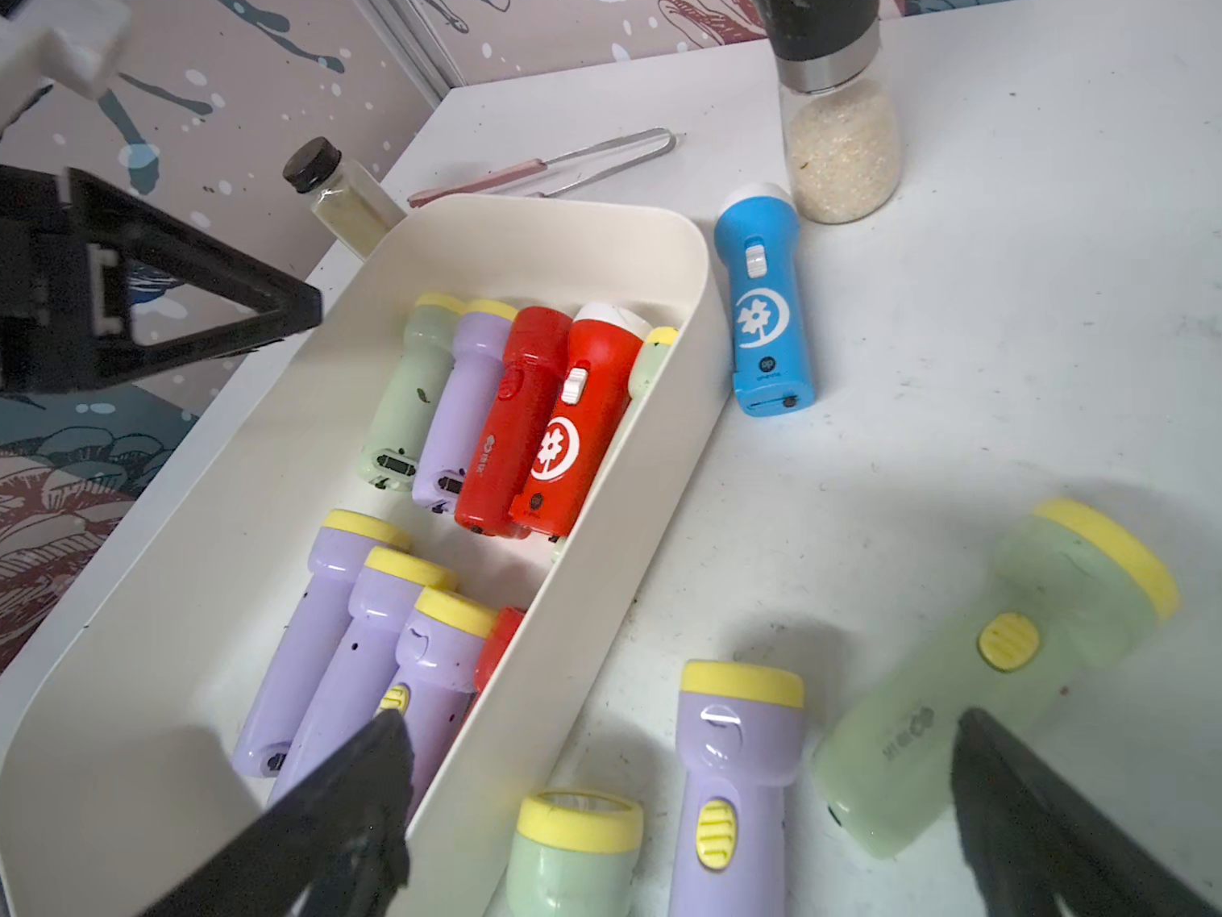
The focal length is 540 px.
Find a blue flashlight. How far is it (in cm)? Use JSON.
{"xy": [763, 318], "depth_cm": 26.8}
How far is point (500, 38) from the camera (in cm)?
60.7
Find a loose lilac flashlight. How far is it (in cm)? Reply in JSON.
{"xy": [737, 754], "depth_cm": 17.6}
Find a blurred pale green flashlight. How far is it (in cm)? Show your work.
Position in the image: (993, 669)
Edge pixels: (831, 813), (1132, 535)
Apparent size = √((1132 - 831)² + (813 - 535)²) = 410 px
Actual size ≈ 12.0 cm
Distance = focal length × actual size / apparent size = 540 × 12.0 / 410 = 15.8 cm
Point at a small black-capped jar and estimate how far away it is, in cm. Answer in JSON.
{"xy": [340, 192], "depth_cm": 41.6}
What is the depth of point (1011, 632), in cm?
16.6
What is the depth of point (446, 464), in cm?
30.1
